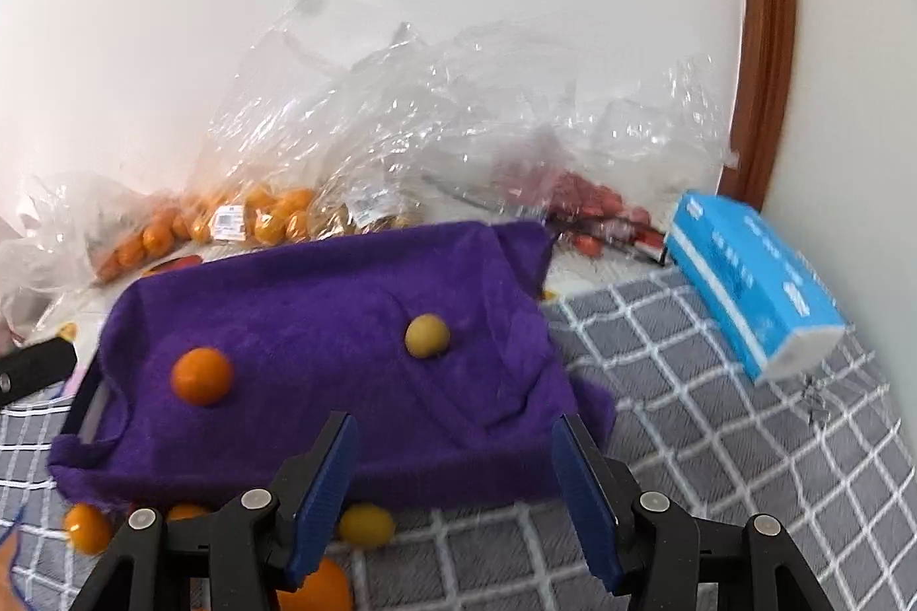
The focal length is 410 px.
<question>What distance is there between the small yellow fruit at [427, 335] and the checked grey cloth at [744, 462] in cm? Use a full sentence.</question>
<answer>The distance from the small yellow fruit at [427, 335] to the checked grey cloth at [744, 462] is 20.8 cm.</answer>
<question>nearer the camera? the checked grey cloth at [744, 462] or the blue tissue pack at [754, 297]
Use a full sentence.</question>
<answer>Between the checked grey cloth at [744, 462] and the blue tissue pack at [754, 297], the one more in the foreground is the checked grey cloth.</answer>
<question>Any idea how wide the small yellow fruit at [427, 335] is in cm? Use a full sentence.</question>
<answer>The breadth of the small yellow fruit at [427, 335] is about 2.9 cm.</answer>
